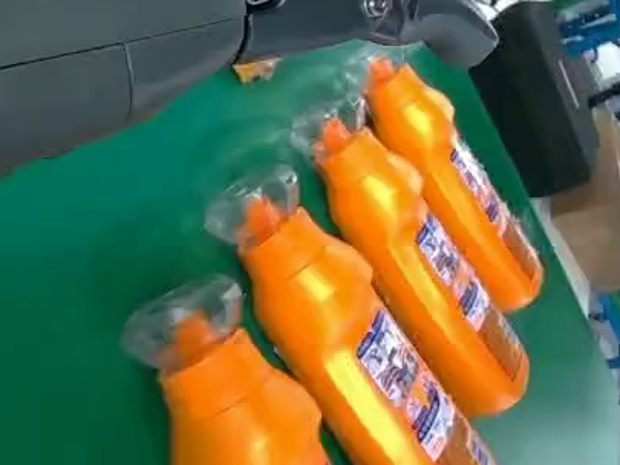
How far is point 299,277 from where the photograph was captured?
1.239 feet

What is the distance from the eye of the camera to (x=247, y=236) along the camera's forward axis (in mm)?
379

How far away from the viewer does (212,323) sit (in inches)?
12.59

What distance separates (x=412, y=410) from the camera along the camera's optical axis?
406 mm

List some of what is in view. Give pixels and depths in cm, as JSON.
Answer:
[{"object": "held bottle", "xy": [262, 458], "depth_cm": 31.4}]

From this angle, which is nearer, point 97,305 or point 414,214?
point 97,305

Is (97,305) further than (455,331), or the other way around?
(455,331)

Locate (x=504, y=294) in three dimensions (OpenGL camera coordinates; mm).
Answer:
(175, -56, -590)

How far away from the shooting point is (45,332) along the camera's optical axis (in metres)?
0.309

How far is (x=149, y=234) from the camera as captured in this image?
369mm

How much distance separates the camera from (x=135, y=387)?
33.9 cm

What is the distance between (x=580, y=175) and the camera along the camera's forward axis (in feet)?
2.629

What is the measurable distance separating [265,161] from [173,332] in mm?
178

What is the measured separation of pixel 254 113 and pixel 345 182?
3.16 inches

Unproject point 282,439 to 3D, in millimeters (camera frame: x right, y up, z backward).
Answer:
(-13, -99, -320)

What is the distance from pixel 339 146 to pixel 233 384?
0.208 metres

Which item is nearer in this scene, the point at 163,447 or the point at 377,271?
the point at 163,447

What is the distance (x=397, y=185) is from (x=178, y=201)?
15.7cm
